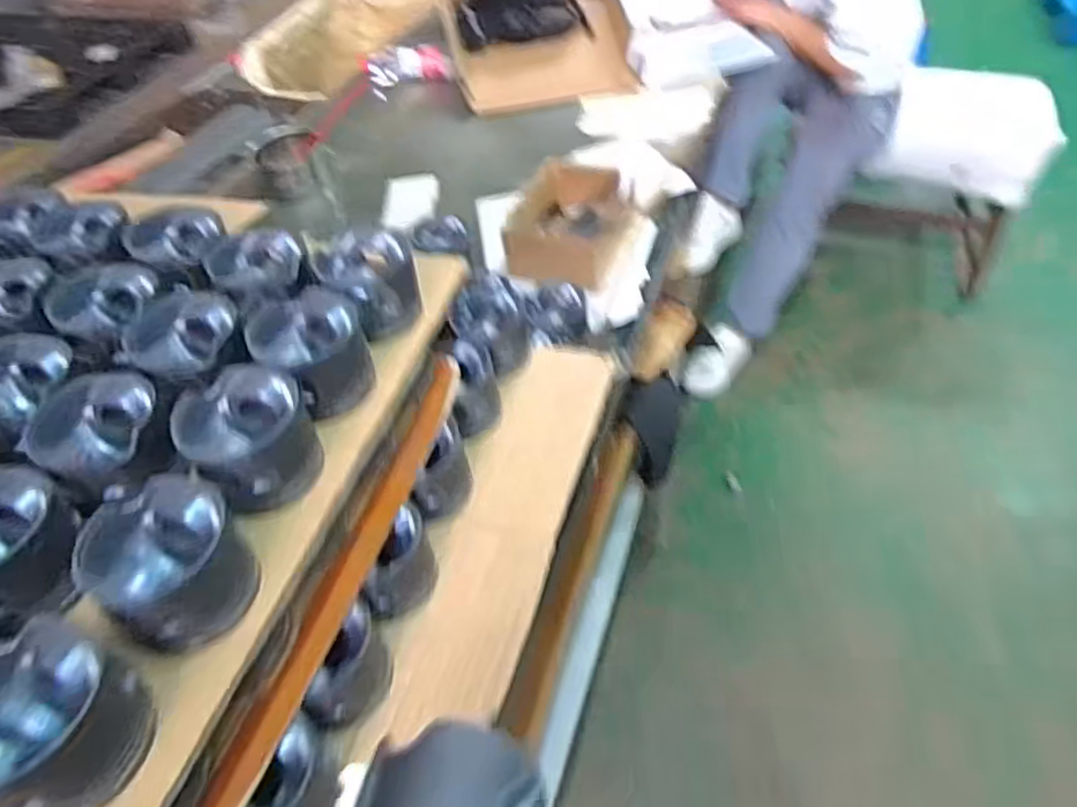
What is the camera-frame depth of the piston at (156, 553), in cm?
49.7
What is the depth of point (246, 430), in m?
0.525
